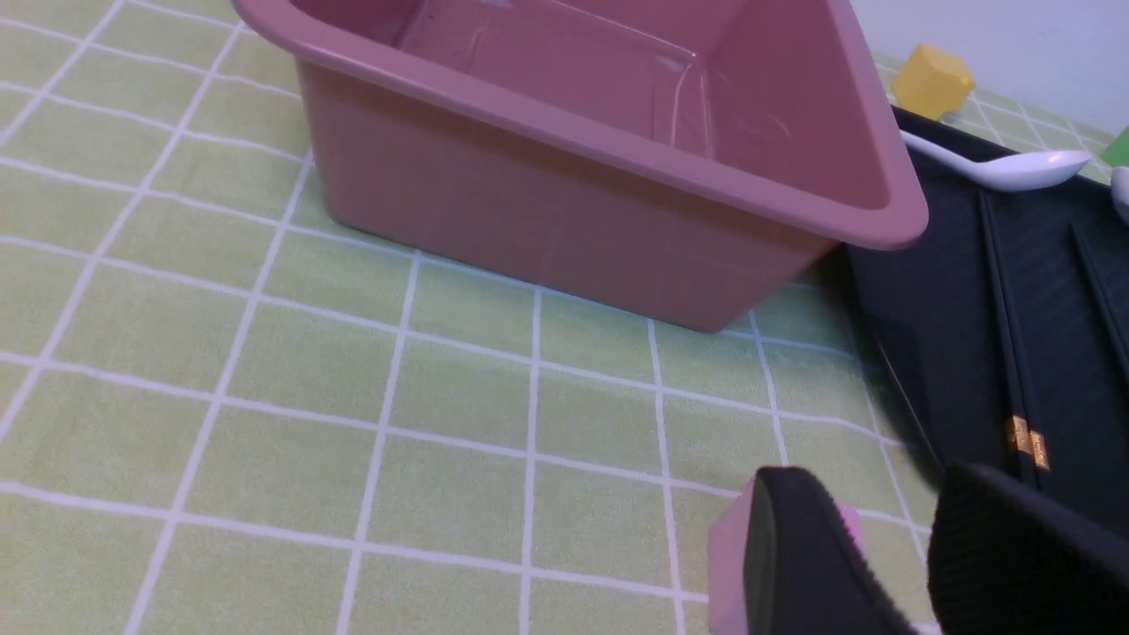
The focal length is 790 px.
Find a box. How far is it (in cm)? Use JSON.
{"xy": [574, 204], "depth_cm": 26.4}
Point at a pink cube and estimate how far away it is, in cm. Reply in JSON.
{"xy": [728, 556], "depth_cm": 24.0}
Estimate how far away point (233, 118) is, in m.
0.32
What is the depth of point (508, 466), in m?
0.25
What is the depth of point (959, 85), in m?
0.54
